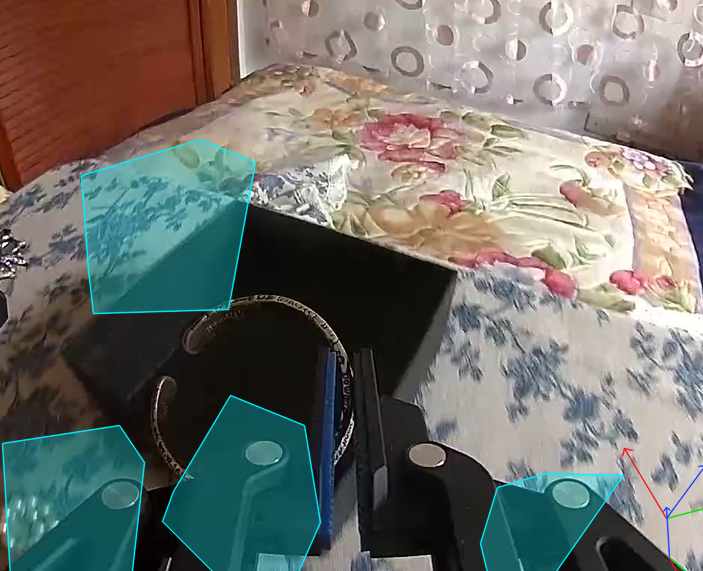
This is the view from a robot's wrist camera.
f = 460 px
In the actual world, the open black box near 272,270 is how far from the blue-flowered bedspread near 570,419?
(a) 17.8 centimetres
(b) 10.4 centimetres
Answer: a
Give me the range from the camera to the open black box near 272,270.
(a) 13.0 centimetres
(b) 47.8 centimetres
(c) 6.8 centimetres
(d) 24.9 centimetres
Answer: d
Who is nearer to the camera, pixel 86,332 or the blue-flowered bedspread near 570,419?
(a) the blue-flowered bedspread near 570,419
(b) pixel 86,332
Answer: b
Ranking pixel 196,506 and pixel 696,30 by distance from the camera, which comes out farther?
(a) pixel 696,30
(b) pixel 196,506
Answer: a
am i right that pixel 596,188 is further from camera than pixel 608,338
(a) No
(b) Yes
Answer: b
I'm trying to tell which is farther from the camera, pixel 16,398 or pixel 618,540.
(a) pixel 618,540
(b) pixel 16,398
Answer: b
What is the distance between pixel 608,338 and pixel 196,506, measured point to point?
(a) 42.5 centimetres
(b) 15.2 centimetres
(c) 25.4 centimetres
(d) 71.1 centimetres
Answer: c
